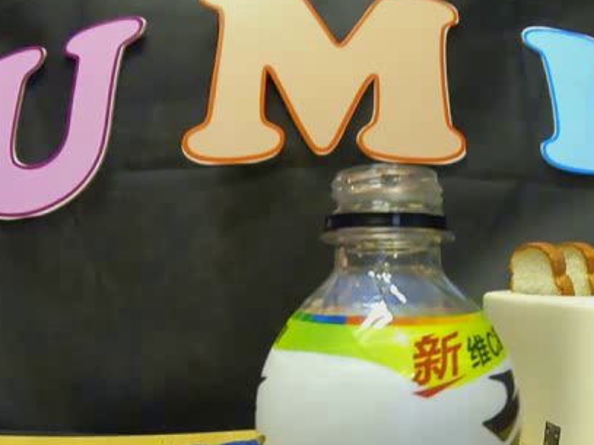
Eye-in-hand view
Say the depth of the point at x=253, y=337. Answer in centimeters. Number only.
60.9
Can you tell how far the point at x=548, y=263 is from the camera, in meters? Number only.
0.438
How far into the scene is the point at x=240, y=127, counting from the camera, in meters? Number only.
0.637
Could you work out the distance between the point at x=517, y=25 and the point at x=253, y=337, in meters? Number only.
0.752
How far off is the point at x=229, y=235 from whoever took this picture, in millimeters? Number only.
623
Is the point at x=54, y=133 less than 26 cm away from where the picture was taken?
No
